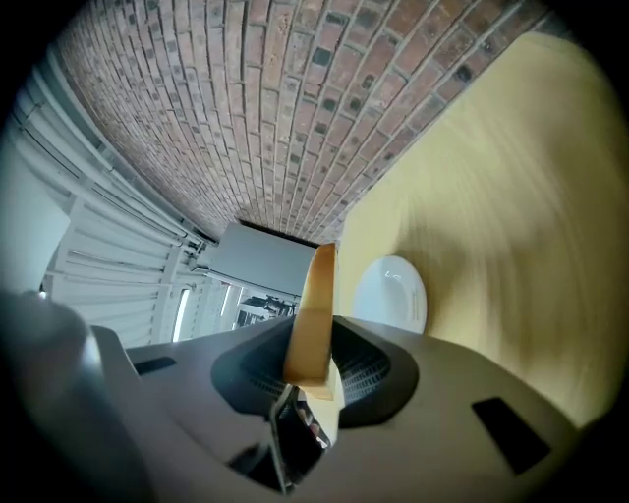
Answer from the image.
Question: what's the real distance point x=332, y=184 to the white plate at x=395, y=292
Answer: 60.8 centimeters

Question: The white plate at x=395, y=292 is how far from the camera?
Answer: 17.8 centimeters

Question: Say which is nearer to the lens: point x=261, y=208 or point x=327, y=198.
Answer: Point x=327, y=198

